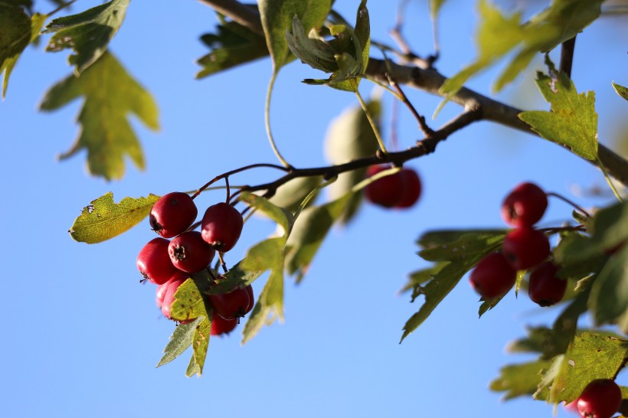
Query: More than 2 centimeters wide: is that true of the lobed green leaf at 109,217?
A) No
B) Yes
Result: A
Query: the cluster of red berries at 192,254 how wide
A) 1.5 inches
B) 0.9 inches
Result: B
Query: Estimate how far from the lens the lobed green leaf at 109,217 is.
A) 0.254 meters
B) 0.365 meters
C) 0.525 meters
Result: A
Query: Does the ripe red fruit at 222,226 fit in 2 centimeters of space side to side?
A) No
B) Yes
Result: B
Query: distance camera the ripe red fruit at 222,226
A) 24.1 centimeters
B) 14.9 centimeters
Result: A
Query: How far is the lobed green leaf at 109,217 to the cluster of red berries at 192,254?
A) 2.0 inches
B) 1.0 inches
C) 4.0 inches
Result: B
